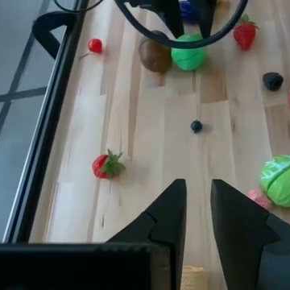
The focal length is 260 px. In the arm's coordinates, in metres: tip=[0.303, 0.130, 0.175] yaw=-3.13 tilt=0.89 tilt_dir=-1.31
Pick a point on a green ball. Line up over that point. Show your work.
Green ball: at (289, 179)
Where the gripper would land: (244, 250)
Gap right in the picture ≈ 0.053 m
Gap up in the picture ≈ 0.056 m
Picture right, in the arm's axes = (cos(yaw), sin(yaw)) = (cos(-3.13), sin(-3.13)) = (-1.000, -0.012)
Picture up, in the arm's axes = (-sin(yaw), cos(yaw)) = (0.012, -1.000)
Move = gap right · picture right + gap up · picture up = 0.053 · (-1.000, -0.012) + 0.056 · (0.012, -1.000) = (-0.052, -0.057) m
Goal = tip + move = (0.303, 0.130) + (-0.052, -0.057) = (0.251, 0.073) m
Length of the move = √((-0.052)² + (-0.057)²) = 0.077 m
Lined up before the move (within 0.02 m)? 0.077 ≥ 0.02, so no
